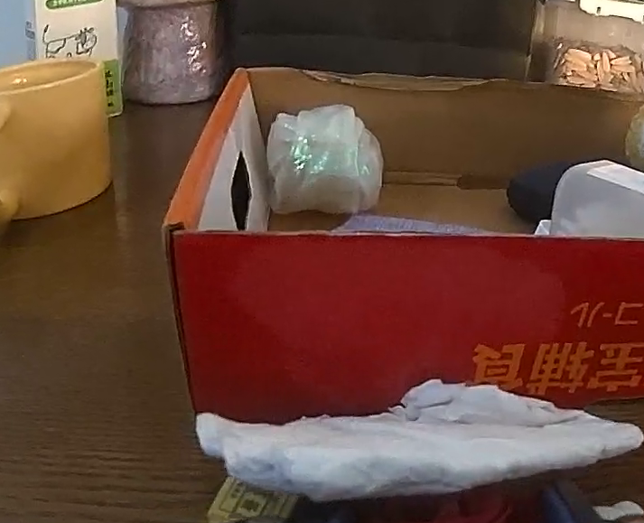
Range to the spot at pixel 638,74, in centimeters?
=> Depth: 54.5 centimeters.
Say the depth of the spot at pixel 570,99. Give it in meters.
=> About 0.389 meters from the camera.
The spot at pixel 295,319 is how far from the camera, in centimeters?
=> About 19.4 centimeters.
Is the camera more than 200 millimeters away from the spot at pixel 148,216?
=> Yes.
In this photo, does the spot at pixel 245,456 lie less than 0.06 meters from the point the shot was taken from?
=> No.
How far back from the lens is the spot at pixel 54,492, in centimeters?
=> The camera is 19.4 centimeters from the spot at pixel 54,492.
